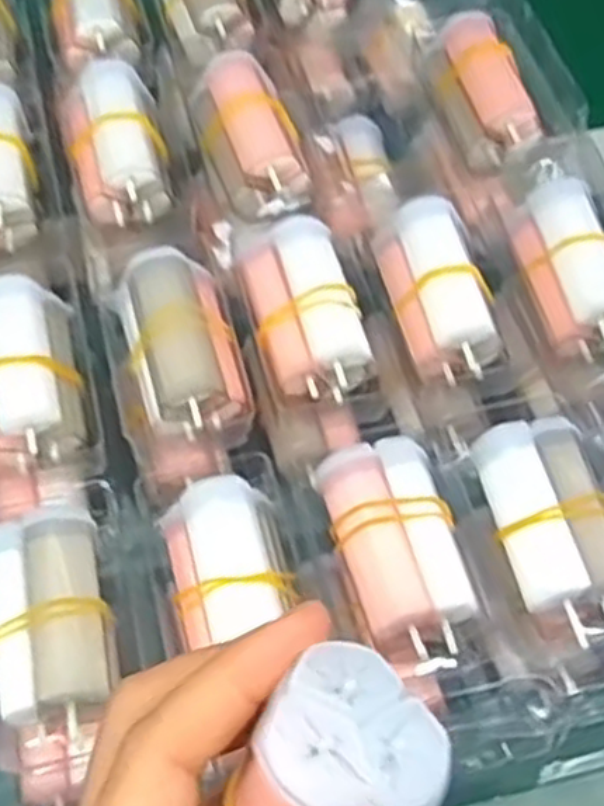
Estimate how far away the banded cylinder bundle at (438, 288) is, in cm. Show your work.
Edge pixels: (407, 200), (475, 378)
Real span ≈ 6.9 cm
Span in pixels = sqrt((475 - 407)^2 + (378 - 200)^2) = 191 px
Focal length ≈ 910 px
Distance from the camera = focal length * real span / span in pixels = 910 * 6.9 / 191 = 32.9 cm
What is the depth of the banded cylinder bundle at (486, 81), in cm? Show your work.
Edge pixels: (447, 18), (513, 157)
Real span ≈ 6.5 cm
Span in pixels = sqrt((513 - 447)^2 + (157 - 18)^2) = 154 px
Distance from the camera = focal length * real span / span in pixels = 910 * 6.5 / 154 = 38.4 cm
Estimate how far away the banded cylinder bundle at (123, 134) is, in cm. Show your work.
Edge pixels: (92, 59), (137, 227)
Real span ≈ 6.9 cm
Span in pixels = sqrt((137 - 92)^2 + (227 - 59)^2) = 174 px
Distance from the camera = focal length * real span / span in pixels = 910 * 6.9 / 174 = 36.1 cm
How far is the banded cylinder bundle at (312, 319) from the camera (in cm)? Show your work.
Edge pixels: (276, 220), (336, 400)
Real span ≈ 6.8 cm
Span in pixels = sqrt((336 - 276)^2 + (400 - 220)^2) = 190 px
Distance from the camera = focal length * real span / span in pixels = 910 * 6.8 / 190 = 32.6 cm
